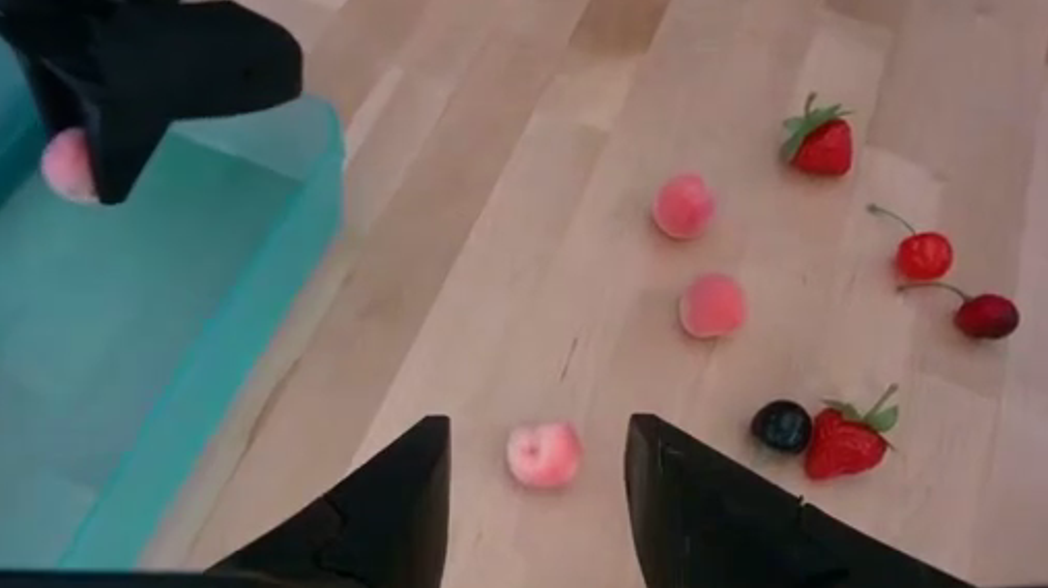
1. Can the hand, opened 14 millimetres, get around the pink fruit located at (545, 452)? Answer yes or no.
No.
